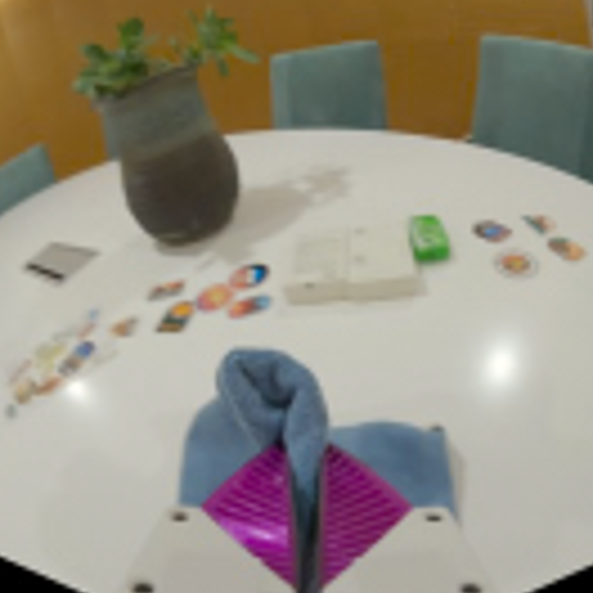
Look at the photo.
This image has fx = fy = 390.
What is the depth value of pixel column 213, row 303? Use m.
0.51 m.
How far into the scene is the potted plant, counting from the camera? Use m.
0.53 m.
